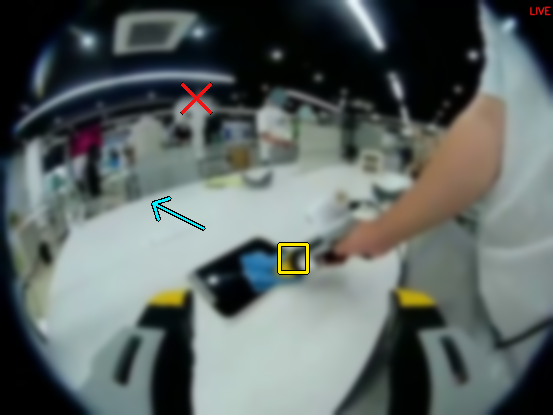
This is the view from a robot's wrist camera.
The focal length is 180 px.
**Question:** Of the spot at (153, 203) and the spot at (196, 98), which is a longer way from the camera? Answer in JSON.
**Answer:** {"result": "spot at (196, 98)"}

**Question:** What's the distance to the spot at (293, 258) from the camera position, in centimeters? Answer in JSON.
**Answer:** {"result_cm": 34.3}

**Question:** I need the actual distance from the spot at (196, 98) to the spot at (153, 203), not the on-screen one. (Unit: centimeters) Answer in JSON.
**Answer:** {"result_cm": 553.7}

